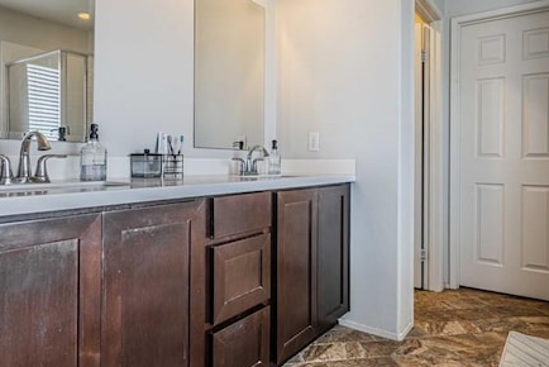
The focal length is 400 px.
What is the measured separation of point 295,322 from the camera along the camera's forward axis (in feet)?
6.05

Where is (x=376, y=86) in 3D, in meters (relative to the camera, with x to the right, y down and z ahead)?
(0.57, -0.55, 2.20)

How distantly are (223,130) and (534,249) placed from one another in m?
2.33

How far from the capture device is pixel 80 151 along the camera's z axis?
154 centimetres

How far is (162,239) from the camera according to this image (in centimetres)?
118

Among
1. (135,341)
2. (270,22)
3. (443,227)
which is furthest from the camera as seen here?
(443,227)

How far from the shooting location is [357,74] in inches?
89.3

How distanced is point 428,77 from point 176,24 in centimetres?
198

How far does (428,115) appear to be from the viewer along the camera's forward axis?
3.00 meters

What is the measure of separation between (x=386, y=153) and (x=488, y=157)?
1.24 meters

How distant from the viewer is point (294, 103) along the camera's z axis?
2.54 meters

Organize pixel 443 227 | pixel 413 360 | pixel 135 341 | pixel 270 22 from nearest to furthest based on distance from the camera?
pixel 135 341 < pixel 413 360 < pixel 270 22 < pixel 443 227

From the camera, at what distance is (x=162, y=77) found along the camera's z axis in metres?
1.86

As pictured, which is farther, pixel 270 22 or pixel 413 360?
pixel 270 22

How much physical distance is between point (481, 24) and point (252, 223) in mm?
2538

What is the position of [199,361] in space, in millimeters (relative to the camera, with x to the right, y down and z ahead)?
(-243, 571, 1325)

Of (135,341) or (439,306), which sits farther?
(439,306)

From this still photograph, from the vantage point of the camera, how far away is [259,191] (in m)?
1.58

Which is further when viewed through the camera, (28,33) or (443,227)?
(443,227)

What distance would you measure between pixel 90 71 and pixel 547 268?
307 cm

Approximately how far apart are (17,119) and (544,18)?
3.22m

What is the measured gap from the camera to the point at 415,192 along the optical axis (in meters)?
3.08

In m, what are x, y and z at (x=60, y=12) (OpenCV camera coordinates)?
(-0.81, -0.65, 1.47)
